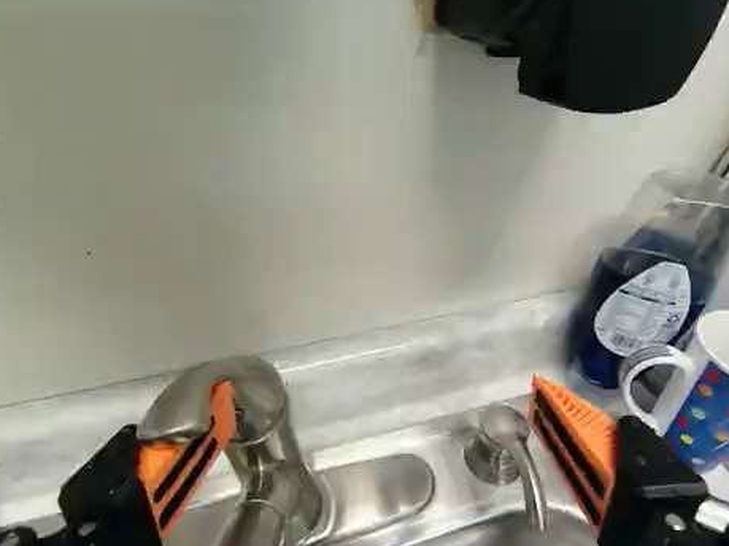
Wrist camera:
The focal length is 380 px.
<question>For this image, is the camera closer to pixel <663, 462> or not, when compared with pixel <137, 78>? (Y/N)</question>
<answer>Y</answer>
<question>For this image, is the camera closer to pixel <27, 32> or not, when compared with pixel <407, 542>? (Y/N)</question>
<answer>Y</answer>
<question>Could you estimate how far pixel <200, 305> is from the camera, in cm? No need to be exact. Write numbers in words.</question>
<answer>thirty centimetres</answer>
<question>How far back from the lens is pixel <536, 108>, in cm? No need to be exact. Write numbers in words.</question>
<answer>twenty-seven centimetres</answer>
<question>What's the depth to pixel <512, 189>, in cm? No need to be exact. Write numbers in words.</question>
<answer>thirty centimetres</answer>
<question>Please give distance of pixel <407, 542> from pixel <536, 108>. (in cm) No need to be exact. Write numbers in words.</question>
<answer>thirty-five centimetres</answer>
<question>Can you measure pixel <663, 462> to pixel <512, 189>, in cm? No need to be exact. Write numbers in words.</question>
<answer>twenty-three centimetres</answer>
